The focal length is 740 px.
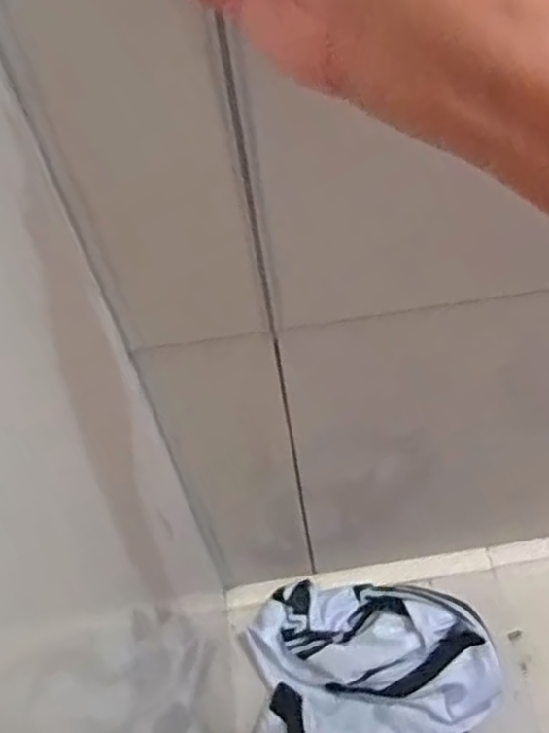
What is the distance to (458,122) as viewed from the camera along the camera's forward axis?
21.2 cm

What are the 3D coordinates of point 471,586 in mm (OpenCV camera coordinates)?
(212, 237, 769)

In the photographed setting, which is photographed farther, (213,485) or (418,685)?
(213,485)

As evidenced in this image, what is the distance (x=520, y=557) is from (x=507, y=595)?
0.04m

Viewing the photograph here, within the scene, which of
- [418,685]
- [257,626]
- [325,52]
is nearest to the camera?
[325,52]

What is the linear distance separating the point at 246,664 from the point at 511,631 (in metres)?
0.28

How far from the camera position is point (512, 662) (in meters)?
0.72

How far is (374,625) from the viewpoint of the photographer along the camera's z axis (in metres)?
0.71

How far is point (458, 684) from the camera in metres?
0.66

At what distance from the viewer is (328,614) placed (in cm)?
72.8

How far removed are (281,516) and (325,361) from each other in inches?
7.03

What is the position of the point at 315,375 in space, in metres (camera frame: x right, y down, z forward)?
(0.043, 0.011, 0.773)

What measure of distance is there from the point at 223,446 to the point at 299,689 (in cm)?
25.6

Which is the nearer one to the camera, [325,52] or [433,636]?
[325,52]

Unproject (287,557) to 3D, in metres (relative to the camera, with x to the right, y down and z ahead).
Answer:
(0.014, 0.211, 0.804)

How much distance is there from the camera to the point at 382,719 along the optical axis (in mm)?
663

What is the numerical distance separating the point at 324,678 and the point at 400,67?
0.63m

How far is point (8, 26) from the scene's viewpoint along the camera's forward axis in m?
0.32

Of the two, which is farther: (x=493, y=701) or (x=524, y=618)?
(x=524, y=618)

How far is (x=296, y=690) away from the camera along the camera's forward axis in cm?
70.9

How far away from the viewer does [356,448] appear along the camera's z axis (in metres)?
0.79

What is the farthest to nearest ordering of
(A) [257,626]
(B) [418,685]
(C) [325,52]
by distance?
(A) [257,626], (B) [418,685], (C) [325,52]

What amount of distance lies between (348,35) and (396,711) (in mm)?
627
